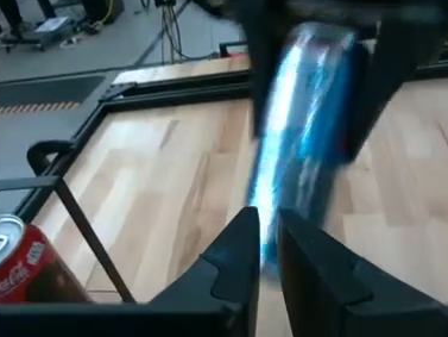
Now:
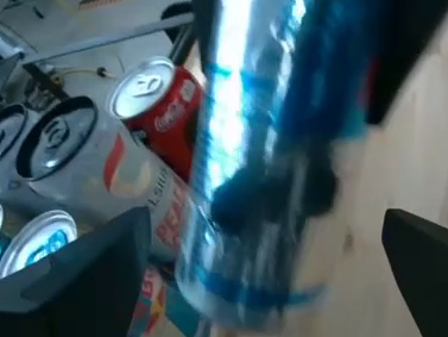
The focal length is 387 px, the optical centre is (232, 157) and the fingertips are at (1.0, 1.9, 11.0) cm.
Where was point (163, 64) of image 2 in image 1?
[12, 222]
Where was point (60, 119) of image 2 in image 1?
out of view
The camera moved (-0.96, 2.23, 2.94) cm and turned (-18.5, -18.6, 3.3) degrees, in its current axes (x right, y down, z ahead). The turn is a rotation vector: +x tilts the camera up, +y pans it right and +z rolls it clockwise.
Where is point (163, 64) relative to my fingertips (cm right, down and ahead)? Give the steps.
Same point in image 1: (12, 222)
Lens distortion: small
With the camera's turn undone = (12, 222) rotated by (18.5, 18.6, -3.3) degrees = (158, 102)
Disparity in y = 102 - 64 = 38 px
Pixels from centre = 102 - 157 = -55 px
Depth = (focal length * move down - pixels from centre * move ahead) / disparity = (387 * 2.23 - (-55) * 2.94) / 38 = (863.01 - (-161.7)) / 38 = 1024.71 / 38 = 27.0 cm
Right of the camera = (x - centre x) * depth / focal length = (163 - 232) * 27.0 / 387 = -4.8 cm
Down from the camera = (y - centre y) * depth / focal length = (64 - 157) * 27.0 / 387 = -6.5 cm
From the fingertips = (right, down, depth) - fingertips = (-4.8, -6.5, 27.0) - (1.0, 1.9, 11.0) = (-5.8, -8.4, 16.0) cm
Between the fingers? no
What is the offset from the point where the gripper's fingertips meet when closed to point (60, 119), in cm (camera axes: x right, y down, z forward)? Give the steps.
Same point in image 1: out of view, so can't triangulate
Depth ~ 20.9 cm
Right of the camera = (x - centre x) * depth / focal length = (60 - 232) * 20.9 / 387 = -9.3 cm
Down from the camera = (y - centre y) * depth / focal length = (119 - 157) * 20.9 / 387 = -2.1 cm
From the fingertips = (right, down, depth) - fingertips = (-9.3, -2.1, 20.9) - (1.0, 1.9, 11.0) = (-10.3, -4.0, 9.9) cm
Between the fingers? no
